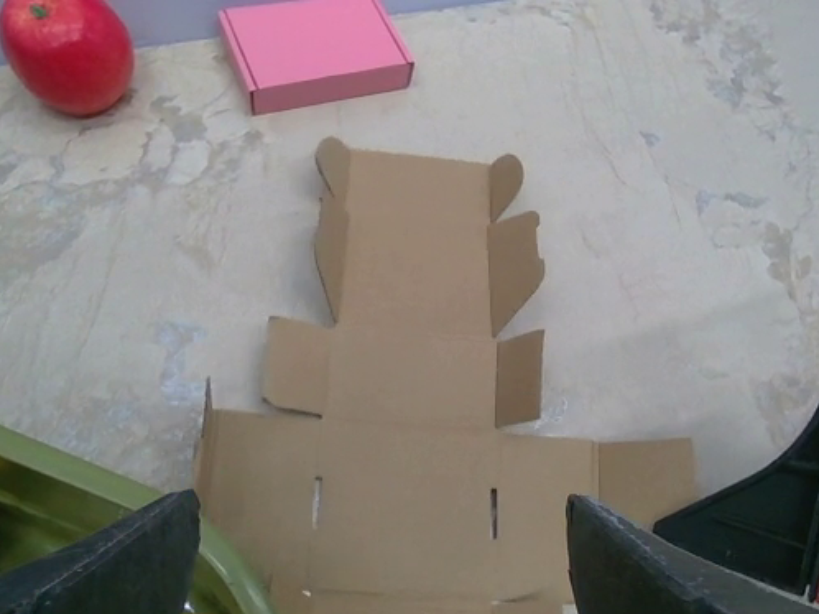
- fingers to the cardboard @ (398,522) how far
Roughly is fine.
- approximately 0.23 m
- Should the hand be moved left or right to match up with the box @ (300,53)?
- left
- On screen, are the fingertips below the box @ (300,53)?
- yes
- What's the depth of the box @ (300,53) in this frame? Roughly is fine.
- approximately 0.47 m
